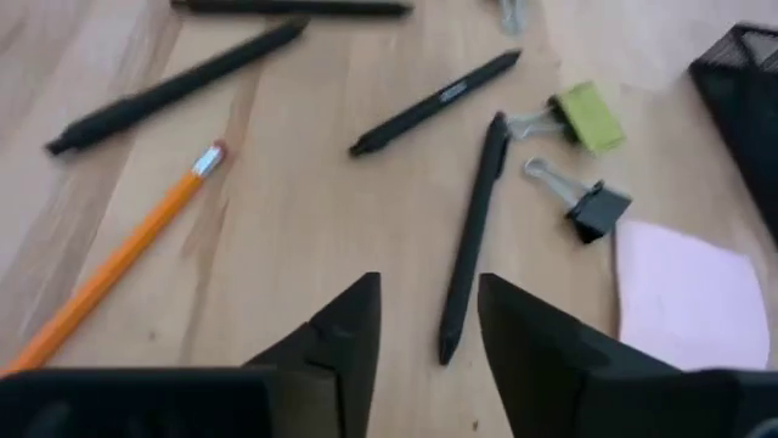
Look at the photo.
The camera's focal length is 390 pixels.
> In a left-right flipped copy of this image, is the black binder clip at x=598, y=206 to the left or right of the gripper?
Left.
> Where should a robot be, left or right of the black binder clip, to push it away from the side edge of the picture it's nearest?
Right.
